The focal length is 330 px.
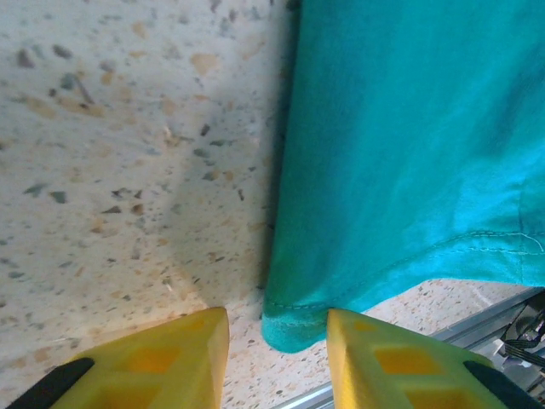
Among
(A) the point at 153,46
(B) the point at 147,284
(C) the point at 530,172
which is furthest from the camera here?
(C) the point at 530,172

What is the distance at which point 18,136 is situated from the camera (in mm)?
48

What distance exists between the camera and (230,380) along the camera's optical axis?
112 mm

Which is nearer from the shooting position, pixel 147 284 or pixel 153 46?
pixel 153 46

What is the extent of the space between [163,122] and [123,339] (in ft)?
0.158

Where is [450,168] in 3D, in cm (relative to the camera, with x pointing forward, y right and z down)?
(9.4, 5.1, -1.0)

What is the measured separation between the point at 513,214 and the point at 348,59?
0.303ft

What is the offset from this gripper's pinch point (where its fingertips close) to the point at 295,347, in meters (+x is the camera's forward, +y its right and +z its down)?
(0.010, 0.006, 0.010)

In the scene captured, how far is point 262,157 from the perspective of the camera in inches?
2.78

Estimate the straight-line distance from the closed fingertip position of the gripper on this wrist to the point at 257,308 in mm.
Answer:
8

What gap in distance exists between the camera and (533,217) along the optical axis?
0.375ft

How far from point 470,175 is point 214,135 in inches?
3.15

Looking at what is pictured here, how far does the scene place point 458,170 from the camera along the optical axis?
0.096m

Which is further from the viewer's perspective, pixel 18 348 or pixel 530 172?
pixel 530 172

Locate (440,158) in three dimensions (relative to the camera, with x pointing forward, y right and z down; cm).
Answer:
(9.0, 4.6, -1.3)

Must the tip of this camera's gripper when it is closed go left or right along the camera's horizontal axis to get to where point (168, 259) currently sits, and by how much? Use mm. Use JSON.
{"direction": "left", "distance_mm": 24}

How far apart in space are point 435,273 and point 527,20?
79mm

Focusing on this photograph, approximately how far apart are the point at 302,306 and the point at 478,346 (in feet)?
0.785

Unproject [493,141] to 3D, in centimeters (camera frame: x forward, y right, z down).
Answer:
(9.5, 6.4, -1.8)

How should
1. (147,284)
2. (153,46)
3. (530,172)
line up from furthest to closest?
(530,172), (147,284), (153,46)

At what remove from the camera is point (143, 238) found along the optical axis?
0.067m

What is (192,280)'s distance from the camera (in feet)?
0.262

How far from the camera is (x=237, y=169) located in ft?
0.227

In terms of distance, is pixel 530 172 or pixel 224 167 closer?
pixel 224 167

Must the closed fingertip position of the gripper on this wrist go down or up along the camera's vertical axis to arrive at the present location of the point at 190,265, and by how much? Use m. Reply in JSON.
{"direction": "up", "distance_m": 0.020}

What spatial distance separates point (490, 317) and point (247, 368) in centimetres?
20.3

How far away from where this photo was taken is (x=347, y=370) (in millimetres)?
70
